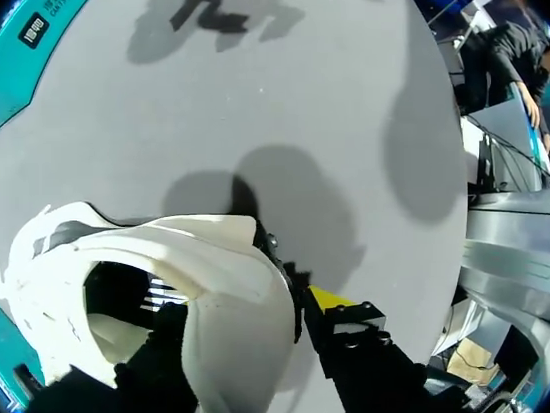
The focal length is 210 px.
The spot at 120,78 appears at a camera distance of 13.6 cm.
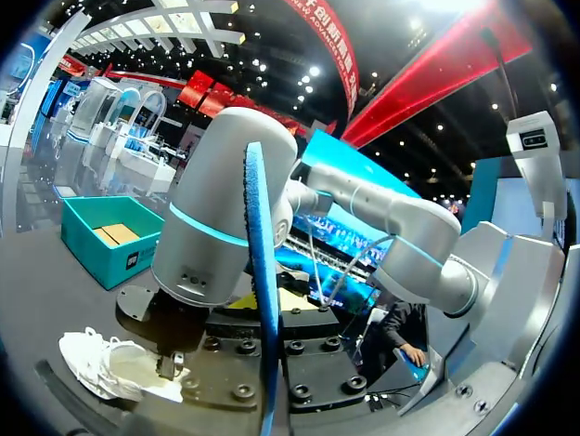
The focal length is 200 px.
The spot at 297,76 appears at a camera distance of 481.8 cm.
